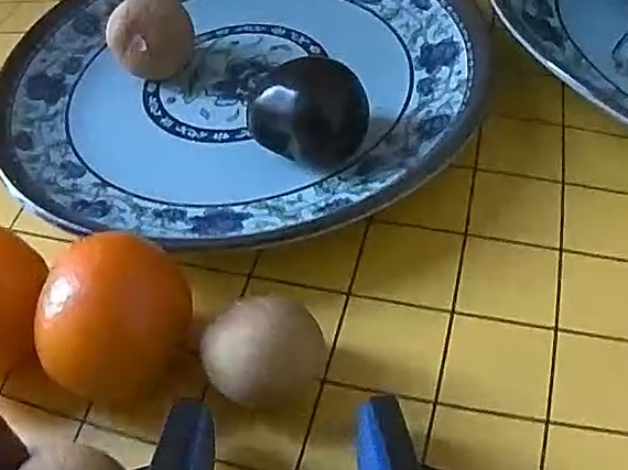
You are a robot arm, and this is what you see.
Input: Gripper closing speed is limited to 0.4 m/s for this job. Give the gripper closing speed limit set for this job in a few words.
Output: 0.4 m/s
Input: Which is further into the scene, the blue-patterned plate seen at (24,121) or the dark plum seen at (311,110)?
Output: The blue-patterned plate is the farther one.
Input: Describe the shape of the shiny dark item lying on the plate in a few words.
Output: Rounded, slightly oval
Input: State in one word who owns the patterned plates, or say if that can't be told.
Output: Unknown
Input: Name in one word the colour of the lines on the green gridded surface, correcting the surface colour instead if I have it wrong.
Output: Yellow
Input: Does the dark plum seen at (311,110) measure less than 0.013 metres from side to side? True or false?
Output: False
